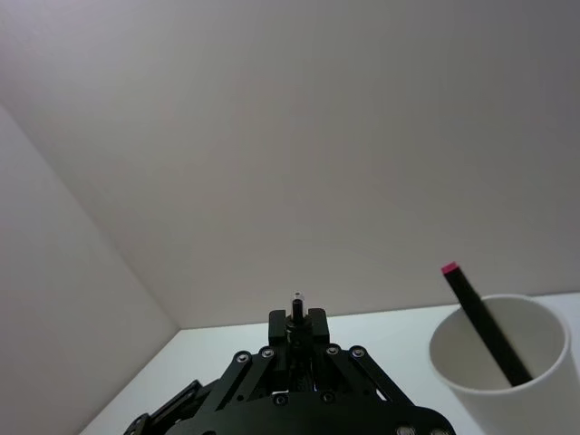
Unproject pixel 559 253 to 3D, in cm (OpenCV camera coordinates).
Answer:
(27.3, 3.6, 35.5)

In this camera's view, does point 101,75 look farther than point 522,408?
Yes

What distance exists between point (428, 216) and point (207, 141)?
0.311 m

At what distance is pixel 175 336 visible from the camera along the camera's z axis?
86.0 centimetres

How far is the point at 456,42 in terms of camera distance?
0.300m

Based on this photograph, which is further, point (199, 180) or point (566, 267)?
point (199, 180)

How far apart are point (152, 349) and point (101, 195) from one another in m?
0.378

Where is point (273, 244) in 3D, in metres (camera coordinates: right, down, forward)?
(-0.023, 0.042, 0.564)

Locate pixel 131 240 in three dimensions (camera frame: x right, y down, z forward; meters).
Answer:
(-0.350, 0.051, 0.798)

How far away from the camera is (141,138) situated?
0.574m

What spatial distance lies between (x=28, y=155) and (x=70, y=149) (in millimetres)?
131

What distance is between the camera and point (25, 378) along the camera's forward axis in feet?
2.182

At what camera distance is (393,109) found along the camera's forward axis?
1.171ft

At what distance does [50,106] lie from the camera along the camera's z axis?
2.158 feet

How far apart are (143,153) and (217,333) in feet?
1.295

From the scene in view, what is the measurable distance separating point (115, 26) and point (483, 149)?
0.479 meters

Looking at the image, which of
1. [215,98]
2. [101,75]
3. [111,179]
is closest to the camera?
[215,98]

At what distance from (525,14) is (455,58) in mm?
54

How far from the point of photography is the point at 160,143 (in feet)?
1.839

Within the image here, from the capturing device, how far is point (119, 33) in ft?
1.570

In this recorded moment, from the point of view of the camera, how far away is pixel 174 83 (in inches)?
18.84

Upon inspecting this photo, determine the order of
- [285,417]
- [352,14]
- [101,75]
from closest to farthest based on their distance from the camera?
[285,417] → [352,14] → [101,75]
